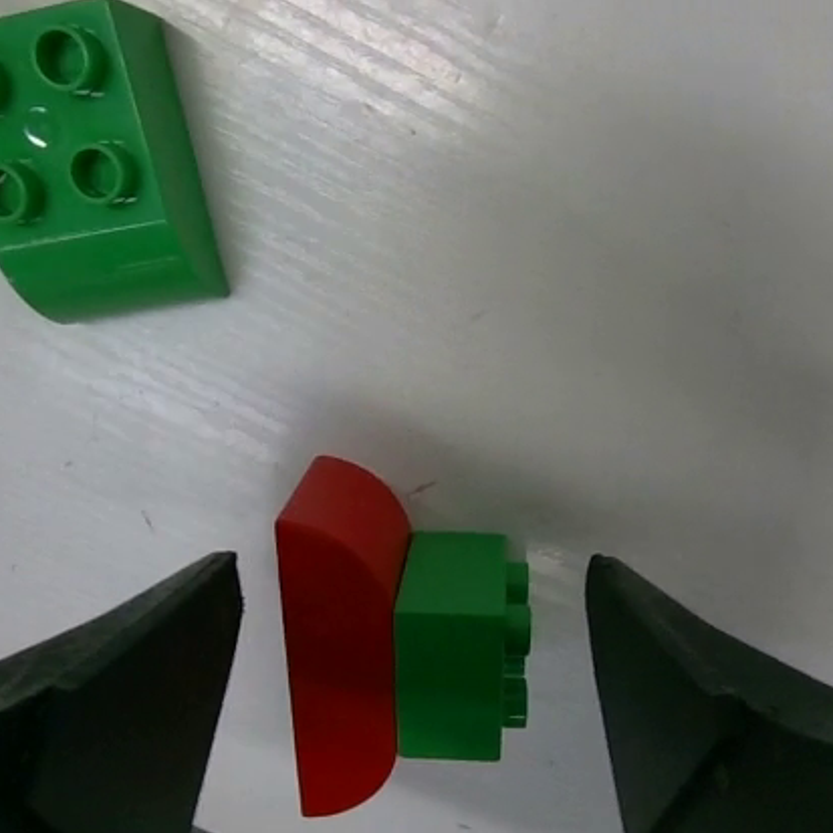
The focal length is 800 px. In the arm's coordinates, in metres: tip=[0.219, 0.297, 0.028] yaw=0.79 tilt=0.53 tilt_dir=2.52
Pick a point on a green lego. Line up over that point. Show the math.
Green lego: at (57, 95)
Spot straight below the gripper: (410, 573)
Error right in the picture ≈ -0.051 m
Error up in the picture ≈ 0.082 m
Picture right, in the arm's axes = (cos(yaw), sin(yaw)) = (cos(0.79), sin(0.79)) = (0.704, 0.710)
Picture up, in the arm's axes = (-sin(yaw), cos(yaw)) = (-0.710, 0.704)
Move = error right × picture right + error up × picture up = -0.051 × (0.704, 0.710) + 0.082 × (-0.710, 0.704) = (-0.094, 0.022) m
Target = tip + move = (0.219, 0.297) + (-0.094, 0.022) = (0.125, 0.319) m
Length of the move = √((-0.094)² + 0.022²) = 0.097 m
Lined up before moving (within 0.02 m)? 0.097 ≥ 0.02, so no
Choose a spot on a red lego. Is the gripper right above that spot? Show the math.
Red lego: at (339, 527)
Spot straight below the gripper: (410, 573)
Error right in the picture ≈ -0.009 m
Error up in the picture ≈ 0.015 m
Picture right, in the arm's axes = (cos(yaw), sin(yaw)) = (cos(0.79), sin(0.79)) = (0.704, 0.710)
Picture up, in the arm's axes = (-sin(yaw), cos(yaw)) = (-0.710, 0.704)
Move = error right × picture right + error up × picture up = -0.009 × (0.704, 0.710) + 0.015 × (-0.710, 0.704) = (-0.017, 0.004) m
Target = tip + move = (0.219, 0.297) + (-0.017, 0.004) = (0.202, 0.301) m
Length of the move = √((-0.017)² + 0.004²) = 0.017 m
Lined up (within 0.02 m)? 0.017 < 0.02, so yes
